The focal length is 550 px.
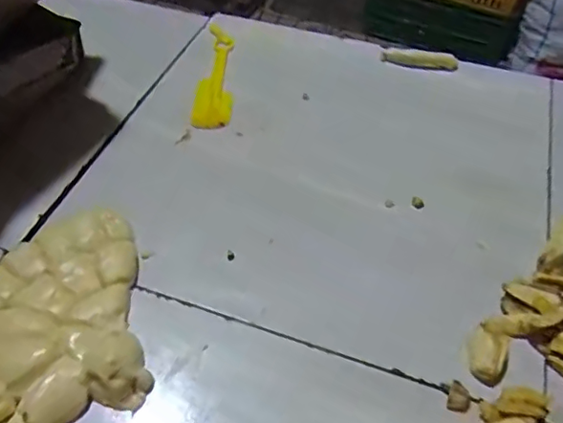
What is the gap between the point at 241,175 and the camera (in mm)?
700

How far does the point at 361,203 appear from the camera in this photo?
2.572ft

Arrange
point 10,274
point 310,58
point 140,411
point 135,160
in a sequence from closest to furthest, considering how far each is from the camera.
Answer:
point 140,411 < point 10,274 < point 135,160 < point 310,58

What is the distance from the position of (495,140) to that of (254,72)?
35.3cm

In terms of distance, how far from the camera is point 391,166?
2.592 feet

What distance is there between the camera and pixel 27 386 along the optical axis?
426mm

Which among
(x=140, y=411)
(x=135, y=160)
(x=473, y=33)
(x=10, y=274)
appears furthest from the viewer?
(x=473, y=33)

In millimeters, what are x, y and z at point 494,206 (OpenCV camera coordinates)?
(299, -7, 788)

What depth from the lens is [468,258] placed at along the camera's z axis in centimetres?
79.4

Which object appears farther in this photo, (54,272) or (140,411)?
(54,272)

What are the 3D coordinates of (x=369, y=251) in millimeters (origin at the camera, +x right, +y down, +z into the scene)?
(125, 57, 790)

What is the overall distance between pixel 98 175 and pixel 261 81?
0.777ft

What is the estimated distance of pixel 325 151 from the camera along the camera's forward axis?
2.495 feet

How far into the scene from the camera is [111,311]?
18.63 inches

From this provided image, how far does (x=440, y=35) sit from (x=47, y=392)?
2417mm

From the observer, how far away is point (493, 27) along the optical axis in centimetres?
234.3

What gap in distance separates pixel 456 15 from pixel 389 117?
6.179ft

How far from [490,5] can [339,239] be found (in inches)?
76.25

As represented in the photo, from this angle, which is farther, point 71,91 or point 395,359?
point 395,359

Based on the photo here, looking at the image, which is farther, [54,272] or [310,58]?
[310,58]

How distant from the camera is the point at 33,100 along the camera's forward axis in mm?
621

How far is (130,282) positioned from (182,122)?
250 mm

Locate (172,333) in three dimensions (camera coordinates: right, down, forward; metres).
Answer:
(-0.098, 0.109, 0.488)
